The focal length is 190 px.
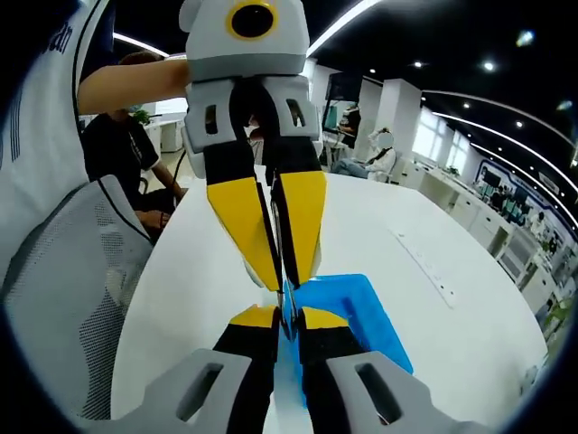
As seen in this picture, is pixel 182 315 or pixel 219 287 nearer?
pixel 182 315

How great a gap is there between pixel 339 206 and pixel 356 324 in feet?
1.277

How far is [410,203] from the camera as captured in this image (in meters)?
0.760

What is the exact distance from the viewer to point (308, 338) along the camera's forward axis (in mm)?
73

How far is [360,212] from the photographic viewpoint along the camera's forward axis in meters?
0.568

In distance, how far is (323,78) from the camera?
135.40 inches

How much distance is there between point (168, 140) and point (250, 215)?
4330 mm

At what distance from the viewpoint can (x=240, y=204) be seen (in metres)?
0.074

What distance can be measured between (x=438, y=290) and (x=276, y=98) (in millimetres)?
456

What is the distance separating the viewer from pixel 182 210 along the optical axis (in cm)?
40.8

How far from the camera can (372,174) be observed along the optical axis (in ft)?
6.983

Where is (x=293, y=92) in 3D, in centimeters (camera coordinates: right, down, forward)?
(0.1, -8.0, 10.0)

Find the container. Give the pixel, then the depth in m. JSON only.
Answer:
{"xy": [353, 312], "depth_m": 0.252}

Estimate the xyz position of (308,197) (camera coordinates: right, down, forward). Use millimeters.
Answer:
(7, -10, 80)

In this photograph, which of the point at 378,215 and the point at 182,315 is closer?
the point at 182,315

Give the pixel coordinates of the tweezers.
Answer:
(286, 302)

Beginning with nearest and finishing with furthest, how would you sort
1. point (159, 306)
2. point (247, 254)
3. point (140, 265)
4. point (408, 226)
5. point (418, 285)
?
1. point (247, 254)
2. point (159, 306)
3. point (140, 265)
4. point (418, 285)
5. point (408, 226)

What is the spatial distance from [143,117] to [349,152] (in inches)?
148.94

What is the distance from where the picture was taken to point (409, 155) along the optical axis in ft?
12.575
